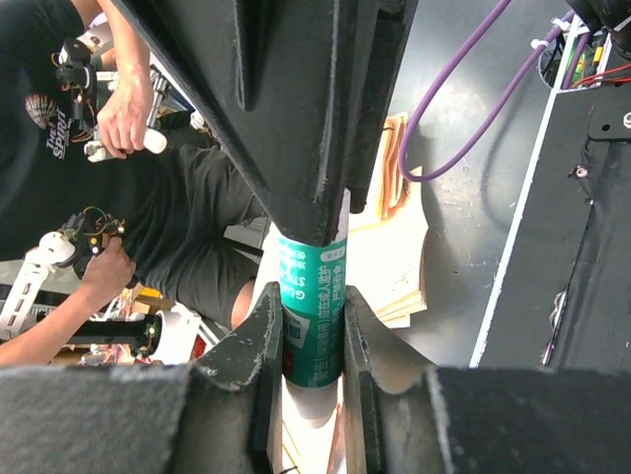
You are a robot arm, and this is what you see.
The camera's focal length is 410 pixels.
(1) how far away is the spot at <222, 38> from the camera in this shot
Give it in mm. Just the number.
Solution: 81
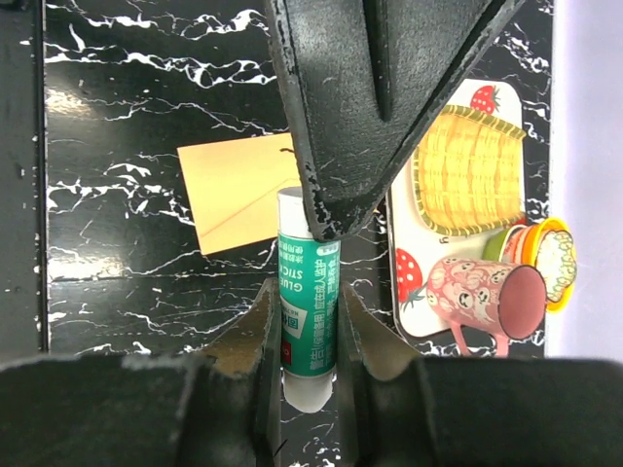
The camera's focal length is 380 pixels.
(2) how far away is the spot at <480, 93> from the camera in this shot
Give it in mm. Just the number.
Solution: 546
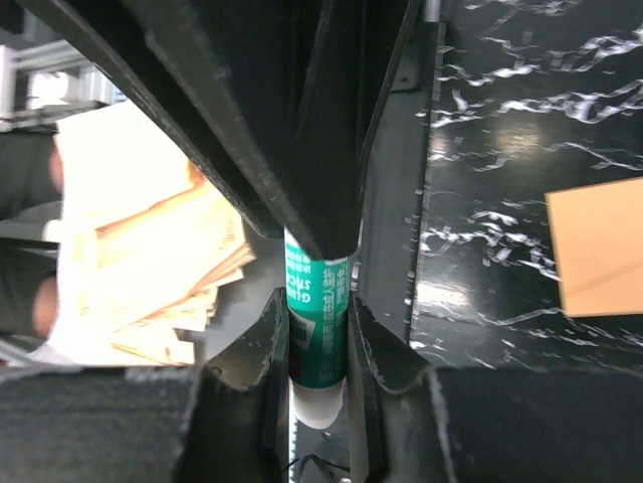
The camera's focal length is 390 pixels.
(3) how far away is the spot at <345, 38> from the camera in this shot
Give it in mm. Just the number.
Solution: 84
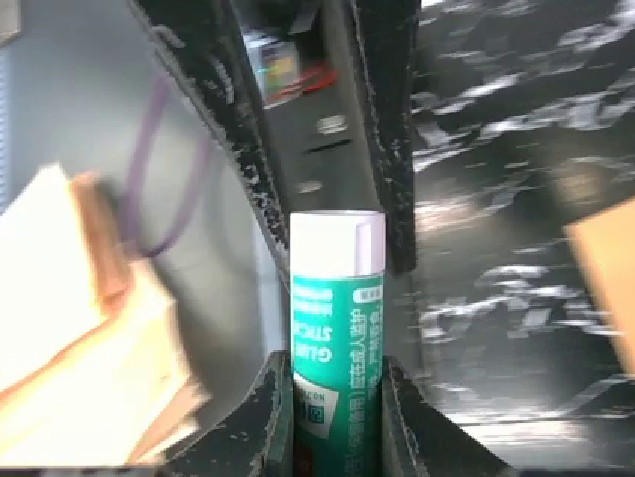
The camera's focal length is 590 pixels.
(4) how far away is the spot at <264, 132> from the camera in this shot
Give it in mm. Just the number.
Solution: 120
